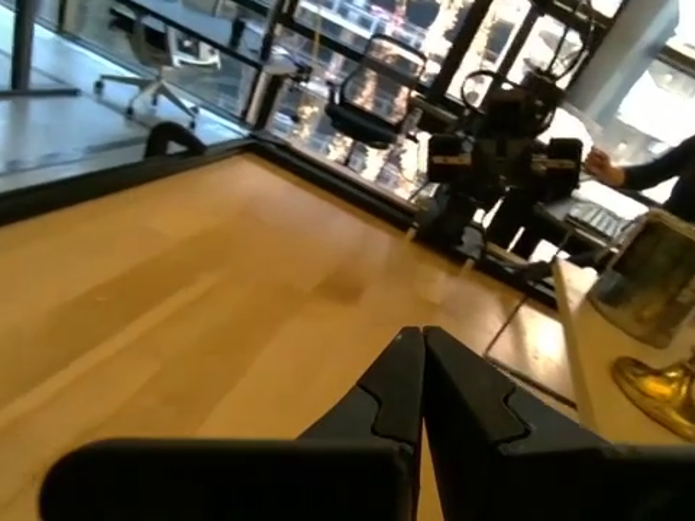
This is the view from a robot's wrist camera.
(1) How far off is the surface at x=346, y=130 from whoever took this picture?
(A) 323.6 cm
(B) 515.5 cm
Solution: A
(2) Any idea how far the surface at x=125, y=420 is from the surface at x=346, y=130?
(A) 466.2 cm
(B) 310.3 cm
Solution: B
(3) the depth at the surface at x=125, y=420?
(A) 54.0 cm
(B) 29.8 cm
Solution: B
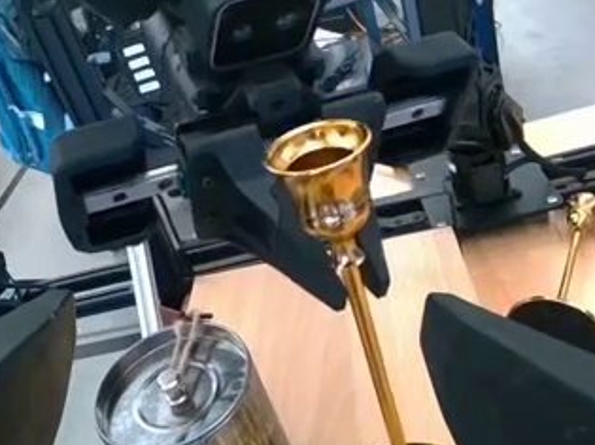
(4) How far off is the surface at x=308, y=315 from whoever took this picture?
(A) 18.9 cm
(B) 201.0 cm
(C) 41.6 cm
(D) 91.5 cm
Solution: C
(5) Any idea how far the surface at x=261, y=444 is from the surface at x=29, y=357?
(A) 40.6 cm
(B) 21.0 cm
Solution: B
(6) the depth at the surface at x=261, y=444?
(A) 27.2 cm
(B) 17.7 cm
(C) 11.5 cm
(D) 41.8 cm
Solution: A
